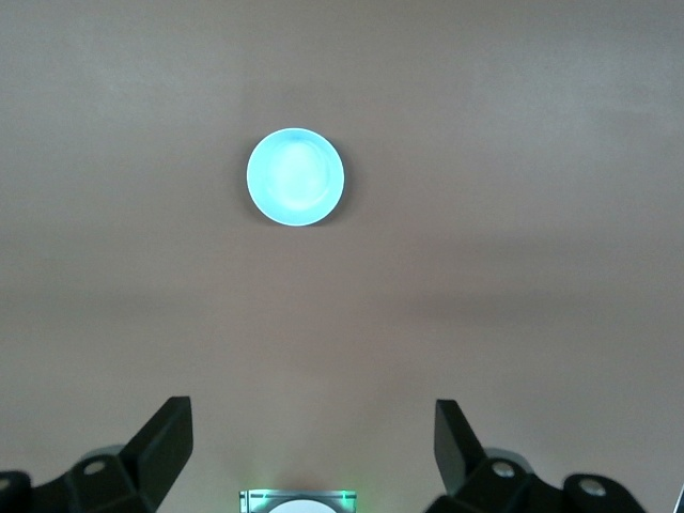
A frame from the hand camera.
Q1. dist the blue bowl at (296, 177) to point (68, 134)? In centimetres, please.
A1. approx 29.7 cm

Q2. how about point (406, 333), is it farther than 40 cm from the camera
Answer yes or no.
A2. Yes

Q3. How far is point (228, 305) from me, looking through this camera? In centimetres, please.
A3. About 59.7 cm from the camera.

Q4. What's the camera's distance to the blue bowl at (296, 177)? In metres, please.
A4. Looks like 0.553 m.

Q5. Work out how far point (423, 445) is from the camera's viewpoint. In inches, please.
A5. 26.6 in, roughly.

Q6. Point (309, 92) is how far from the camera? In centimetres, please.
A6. Point (309, 92) sits about 52.8 cm away.

